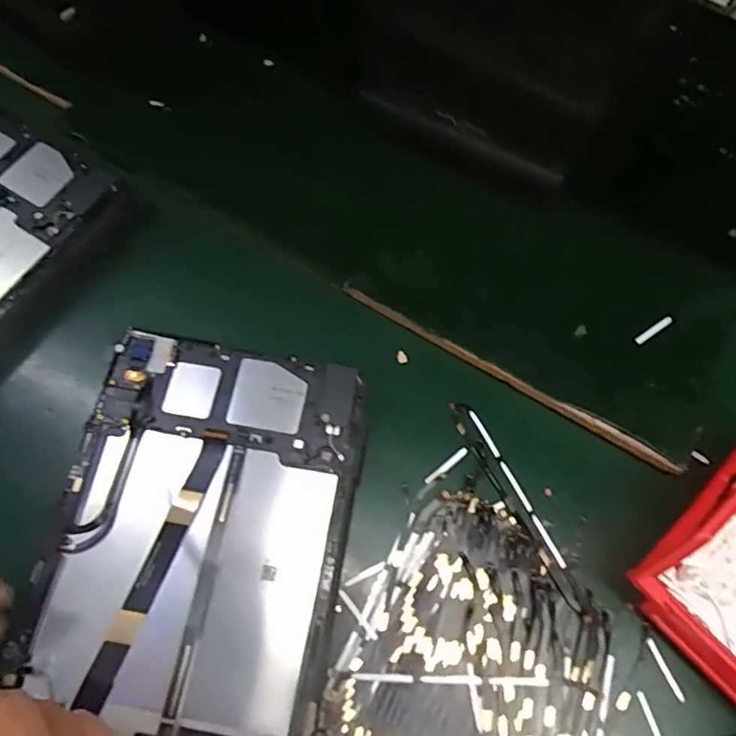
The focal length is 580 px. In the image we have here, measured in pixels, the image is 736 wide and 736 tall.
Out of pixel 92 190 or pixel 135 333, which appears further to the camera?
pixel 92 190

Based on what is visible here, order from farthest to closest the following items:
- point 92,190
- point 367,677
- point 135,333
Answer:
point 92,190, point 135,333, point 367,677

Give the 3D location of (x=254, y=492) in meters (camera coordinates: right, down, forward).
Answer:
(-0.083, 0.091, 0.429)

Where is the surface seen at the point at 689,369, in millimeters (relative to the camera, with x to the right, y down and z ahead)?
(202, 1, 367)

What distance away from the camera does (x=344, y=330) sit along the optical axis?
1.266 ft

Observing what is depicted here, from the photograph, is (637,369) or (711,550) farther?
(637,369)

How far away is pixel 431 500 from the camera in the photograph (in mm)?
343

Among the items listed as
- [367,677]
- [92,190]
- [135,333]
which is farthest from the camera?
[92,190]

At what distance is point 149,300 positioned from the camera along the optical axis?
38.0 centimetres

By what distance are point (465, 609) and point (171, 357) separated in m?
0.222

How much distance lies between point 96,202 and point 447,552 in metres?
0.321

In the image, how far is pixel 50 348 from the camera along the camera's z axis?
357 millimetres

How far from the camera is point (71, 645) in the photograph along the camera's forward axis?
1.110 feet

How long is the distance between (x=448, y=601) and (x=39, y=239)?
0.344 metres

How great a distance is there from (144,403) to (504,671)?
24.6 cm

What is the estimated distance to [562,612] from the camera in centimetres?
32.3

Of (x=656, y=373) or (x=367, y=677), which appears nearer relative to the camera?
(x=367, y=677)

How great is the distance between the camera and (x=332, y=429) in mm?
336

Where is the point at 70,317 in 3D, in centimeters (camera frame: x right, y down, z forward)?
(-18.9, -3.2, 36.9)

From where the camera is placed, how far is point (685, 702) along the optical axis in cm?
30.9

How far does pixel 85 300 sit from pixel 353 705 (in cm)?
28.9

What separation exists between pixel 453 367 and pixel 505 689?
18.4cm

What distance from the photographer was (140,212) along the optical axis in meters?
0.407
